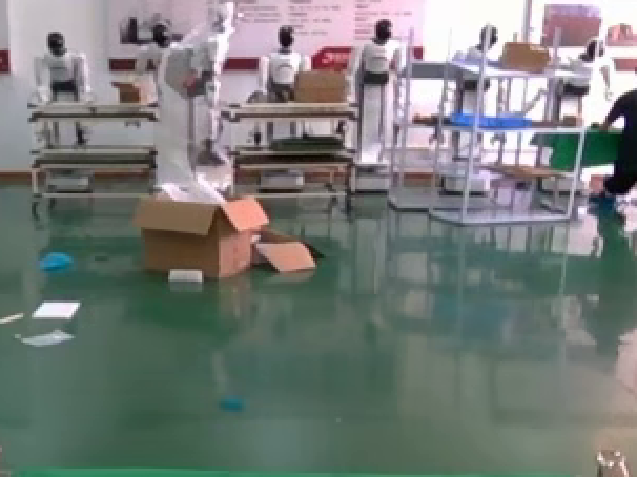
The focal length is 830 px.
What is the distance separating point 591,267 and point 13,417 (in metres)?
3.890

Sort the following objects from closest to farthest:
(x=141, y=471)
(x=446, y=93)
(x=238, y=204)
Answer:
1. (x=141, y=471)
2. (x=238, y=204)
3. (x=446, y=93)

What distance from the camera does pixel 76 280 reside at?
14.887 feet

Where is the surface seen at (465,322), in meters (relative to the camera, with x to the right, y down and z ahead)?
(0.721, 0.429, 4.230)

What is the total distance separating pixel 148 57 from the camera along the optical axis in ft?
23.727

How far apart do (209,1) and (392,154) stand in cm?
209.3

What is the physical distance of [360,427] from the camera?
9.639ft

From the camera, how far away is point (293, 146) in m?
6.994

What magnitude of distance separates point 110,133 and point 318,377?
4.300m

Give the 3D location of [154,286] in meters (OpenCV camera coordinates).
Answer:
(-0.906, 0.267, 4.485)

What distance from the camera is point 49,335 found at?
3596 mm

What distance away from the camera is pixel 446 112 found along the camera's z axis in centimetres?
711.4

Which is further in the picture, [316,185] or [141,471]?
[316,185]

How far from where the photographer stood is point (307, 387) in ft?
10.680

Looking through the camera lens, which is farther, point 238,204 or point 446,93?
point 446,93

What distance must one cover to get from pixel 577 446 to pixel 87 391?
5.833 feet

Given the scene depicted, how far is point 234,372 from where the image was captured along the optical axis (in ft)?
10.953

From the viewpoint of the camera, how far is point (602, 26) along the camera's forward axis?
7.466 metres

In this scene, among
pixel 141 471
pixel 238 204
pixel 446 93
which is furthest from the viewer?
pixel 446 93

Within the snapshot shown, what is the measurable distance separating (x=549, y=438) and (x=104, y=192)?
4.757m

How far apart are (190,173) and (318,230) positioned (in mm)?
1052

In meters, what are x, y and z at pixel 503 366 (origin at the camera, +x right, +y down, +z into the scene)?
(0.788, 0.562, 3.663)
